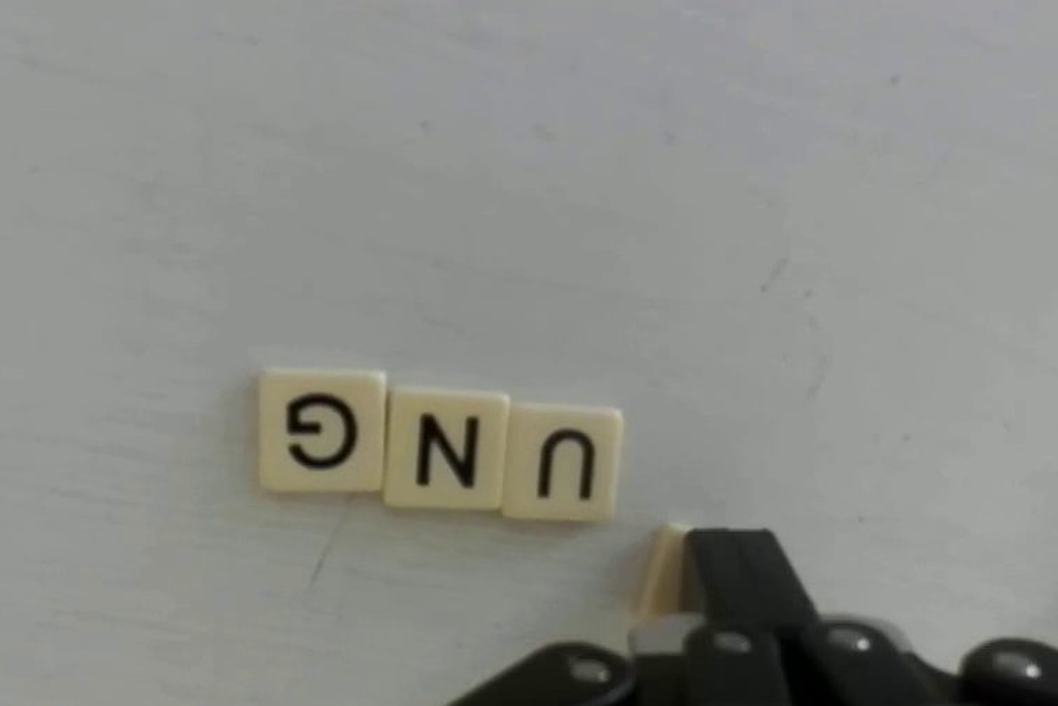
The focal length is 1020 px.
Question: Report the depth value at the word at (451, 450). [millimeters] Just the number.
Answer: 161

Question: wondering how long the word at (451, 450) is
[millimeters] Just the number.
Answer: 57

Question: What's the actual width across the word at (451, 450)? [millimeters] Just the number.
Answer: 19

